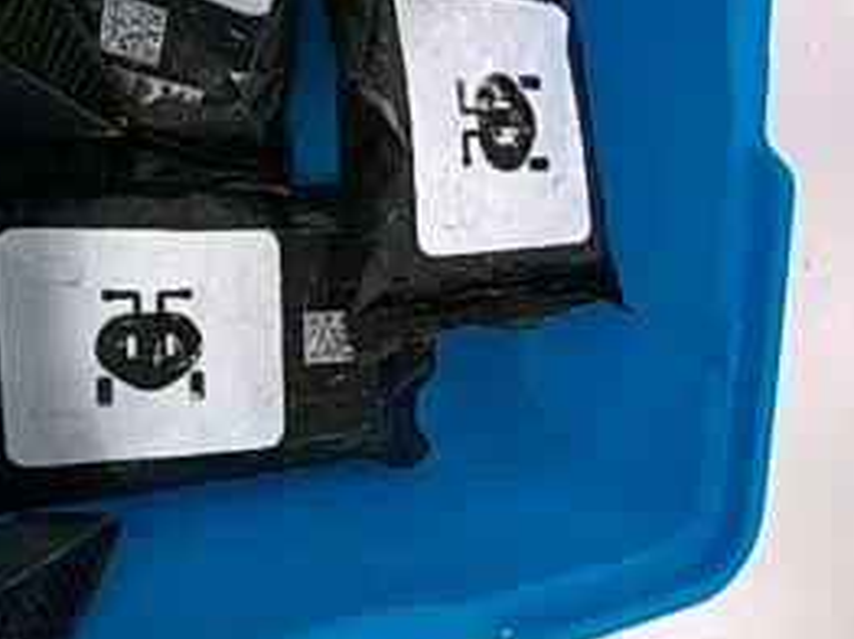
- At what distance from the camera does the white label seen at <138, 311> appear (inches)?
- ~6.6 inches
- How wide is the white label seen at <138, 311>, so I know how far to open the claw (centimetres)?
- ~6.5 centimetres
